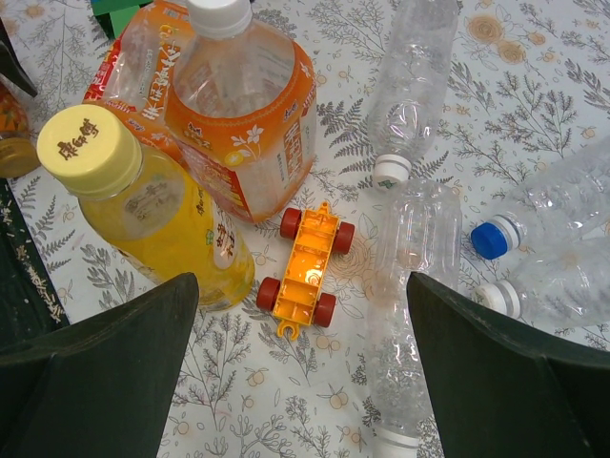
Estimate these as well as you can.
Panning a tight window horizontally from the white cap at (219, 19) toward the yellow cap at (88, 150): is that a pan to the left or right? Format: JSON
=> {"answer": "left"}
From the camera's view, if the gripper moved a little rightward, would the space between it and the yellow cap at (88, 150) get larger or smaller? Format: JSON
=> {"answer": "larger"}
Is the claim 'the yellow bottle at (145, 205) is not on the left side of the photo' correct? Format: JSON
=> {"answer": "no"}
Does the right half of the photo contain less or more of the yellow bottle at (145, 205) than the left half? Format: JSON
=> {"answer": "less"}
